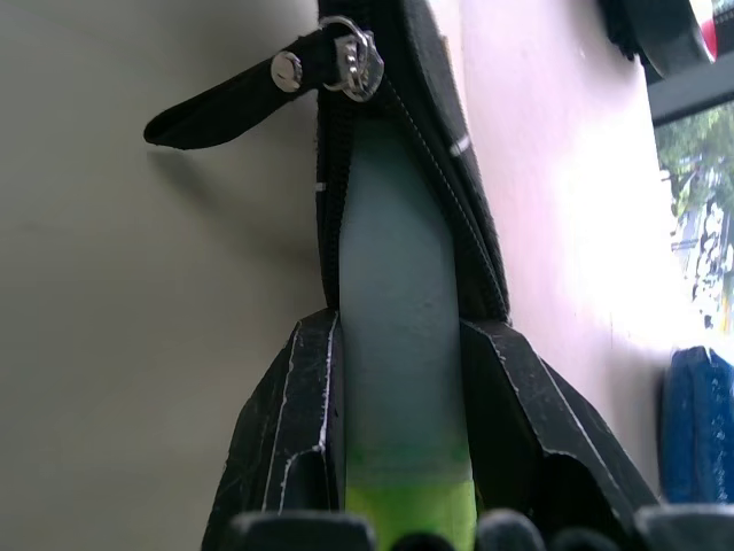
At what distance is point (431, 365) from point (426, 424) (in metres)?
0.010

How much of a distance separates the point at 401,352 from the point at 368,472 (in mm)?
22

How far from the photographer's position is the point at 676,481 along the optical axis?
35.7 cm

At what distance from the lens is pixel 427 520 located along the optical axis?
7.6 cm

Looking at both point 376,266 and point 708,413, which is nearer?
point 376,266

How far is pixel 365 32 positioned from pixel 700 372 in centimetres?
40.8

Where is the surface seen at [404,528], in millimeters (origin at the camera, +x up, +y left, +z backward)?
(-43, -7, -77)

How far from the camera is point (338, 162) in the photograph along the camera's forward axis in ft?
0.280

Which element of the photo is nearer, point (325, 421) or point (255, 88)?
point (325, 421)

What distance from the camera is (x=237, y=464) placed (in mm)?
58

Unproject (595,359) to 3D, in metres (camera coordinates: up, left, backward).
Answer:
(-0.063, -0.174, -0.335)

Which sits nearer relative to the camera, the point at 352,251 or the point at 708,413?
the point at 352,251

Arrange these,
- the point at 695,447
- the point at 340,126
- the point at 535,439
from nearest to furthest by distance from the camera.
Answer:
the point at 535,439
the point at 340,126
the point at 695,447

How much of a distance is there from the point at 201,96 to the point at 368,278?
65mm

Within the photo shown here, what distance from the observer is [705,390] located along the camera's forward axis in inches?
14.02

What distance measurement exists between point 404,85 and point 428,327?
4.4 cm

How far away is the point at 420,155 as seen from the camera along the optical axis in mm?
83

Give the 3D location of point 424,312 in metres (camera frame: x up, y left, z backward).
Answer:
(-0.007, -0.012, -0.084)

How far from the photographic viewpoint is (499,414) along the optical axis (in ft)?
0.225

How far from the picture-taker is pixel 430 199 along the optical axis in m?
0.086

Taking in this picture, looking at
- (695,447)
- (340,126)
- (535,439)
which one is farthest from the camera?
(695,447)

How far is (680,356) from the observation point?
1.216 ft

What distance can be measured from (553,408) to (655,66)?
59.0cm
